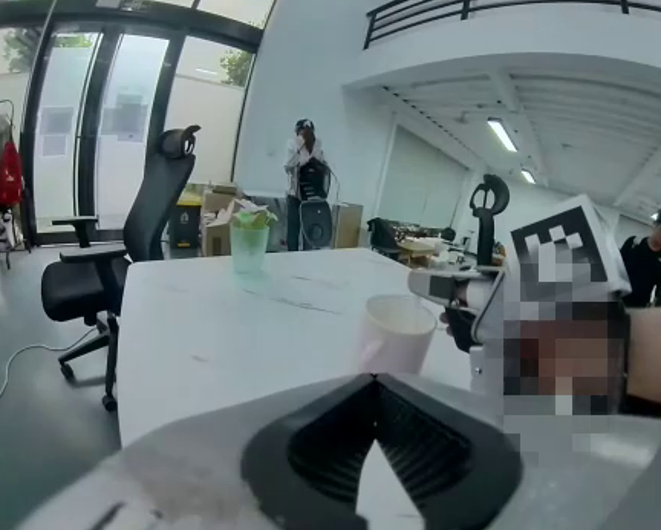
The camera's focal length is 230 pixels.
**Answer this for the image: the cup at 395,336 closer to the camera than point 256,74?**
Yes.

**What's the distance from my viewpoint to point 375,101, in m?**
Around 2.964 metres.

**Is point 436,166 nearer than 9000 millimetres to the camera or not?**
Yes.

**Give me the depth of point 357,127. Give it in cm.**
Around 302.1 centimetres.

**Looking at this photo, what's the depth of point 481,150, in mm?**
Around 4144 millimetres.

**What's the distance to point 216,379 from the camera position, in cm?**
Around 21.9 centimetres.

